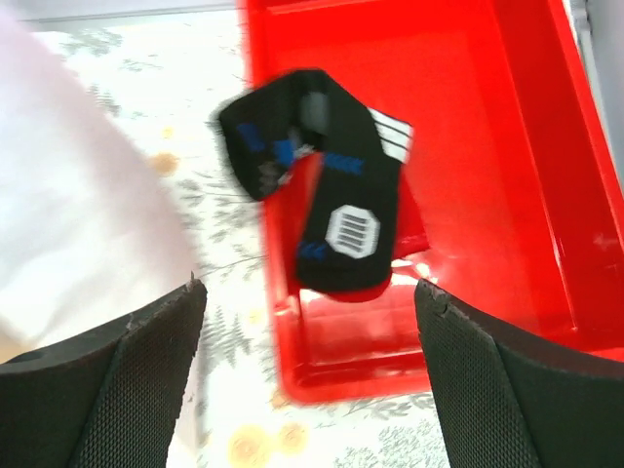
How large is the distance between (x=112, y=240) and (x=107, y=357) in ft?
0.615

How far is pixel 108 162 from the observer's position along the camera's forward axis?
239mm

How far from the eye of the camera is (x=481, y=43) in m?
0.427

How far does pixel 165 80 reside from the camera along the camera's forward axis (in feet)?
1.448

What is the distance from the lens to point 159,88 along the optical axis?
439 millimetres

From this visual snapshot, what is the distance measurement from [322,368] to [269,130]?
219 mm

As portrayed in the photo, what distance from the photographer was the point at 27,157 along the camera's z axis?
0.191m

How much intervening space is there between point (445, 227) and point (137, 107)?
365 mm

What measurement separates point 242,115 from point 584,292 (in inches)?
13.28

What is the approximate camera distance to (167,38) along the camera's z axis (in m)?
0.453

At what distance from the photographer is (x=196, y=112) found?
43.0 cm

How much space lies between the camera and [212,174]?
414 mm

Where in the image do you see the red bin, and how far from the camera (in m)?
(487, 147), 0.402 m

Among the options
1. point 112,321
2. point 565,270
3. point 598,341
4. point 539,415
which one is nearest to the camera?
point 539,415

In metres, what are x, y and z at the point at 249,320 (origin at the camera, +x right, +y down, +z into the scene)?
(-0.063, 0.081, 0.380)

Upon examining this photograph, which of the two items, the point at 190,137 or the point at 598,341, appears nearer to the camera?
the point at 598,341

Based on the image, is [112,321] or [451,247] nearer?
[112,321]

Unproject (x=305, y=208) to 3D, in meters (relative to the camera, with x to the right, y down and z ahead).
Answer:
(-0.007, -0.031, 0.391)
